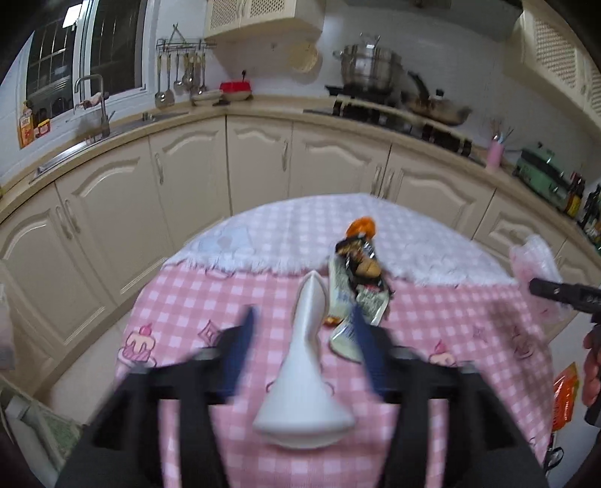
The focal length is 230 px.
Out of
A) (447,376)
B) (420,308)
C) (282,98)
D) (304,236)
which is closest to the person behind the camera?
(447,376)

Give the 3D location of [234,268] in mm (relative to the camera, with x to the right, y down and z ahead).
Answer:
(-79, 20, 261)

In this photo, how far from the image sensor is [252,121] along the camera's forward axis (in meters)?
0.926

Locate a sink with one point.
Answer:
(76,148)

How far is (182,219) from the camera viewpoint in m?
1.041

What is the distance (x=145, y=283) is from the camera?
3.126 feet

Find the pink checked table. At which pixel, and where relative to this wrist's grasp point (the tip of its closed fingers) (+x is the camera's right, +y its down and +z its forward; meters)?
(188,300), offset (-0.122, 0.018, 0.092)

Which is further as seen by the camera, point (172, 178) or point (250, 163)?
point (250, 163)

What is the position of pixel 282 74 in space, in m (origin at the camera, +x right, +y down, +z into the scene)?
(-0.134, -1.195, 1.233)

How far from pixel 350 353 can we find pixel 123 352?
224mm

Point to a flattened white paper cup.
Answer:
(306, 360)

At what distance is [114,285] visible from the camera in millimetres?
789

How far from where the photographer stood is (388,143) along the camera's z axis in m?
0.699

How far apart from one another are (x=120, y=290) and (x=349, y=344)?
1096 millimetres

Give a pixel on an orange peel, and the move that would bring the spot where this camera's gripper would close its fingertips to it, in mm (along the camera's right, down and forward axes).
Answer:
(361,226), offset (79, -67, 167)

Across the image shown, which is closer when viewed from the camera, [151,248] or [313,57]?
[151,248]

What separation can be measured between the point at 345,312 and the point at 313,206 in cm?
21.8

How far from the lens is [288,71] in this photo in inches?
47.23

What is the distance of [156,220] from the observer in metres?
0.897

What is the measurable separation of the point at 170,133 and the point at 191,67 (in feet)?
2.729

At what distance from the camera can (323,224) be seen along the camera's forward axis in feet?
1.135
